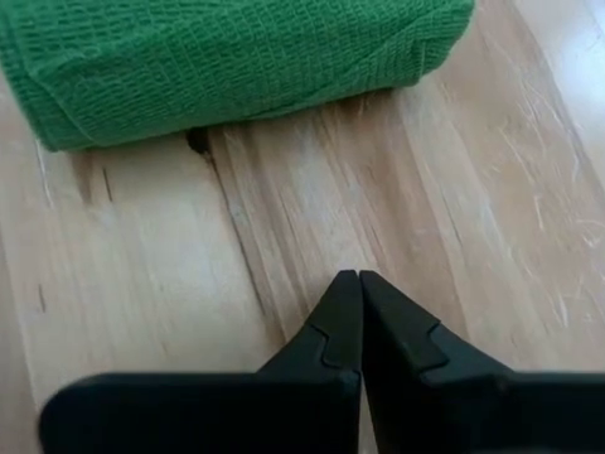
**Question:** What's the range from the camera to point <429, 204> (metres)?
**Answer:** 0.125 m, roughly.

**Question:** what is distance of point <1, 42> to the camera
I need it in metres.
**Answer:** Its depth is about 0.074 m.

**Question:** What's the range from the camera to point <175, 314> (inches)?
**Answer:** Maybe 4.1 in.

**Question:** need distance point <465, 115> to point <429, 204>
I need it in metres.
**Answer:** I'd say 0.038 m.

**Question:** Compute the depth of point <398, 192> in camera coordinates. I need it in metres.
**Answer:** 0.124 m.

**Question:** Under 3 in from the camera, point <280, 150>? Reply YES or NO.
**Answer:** NO.

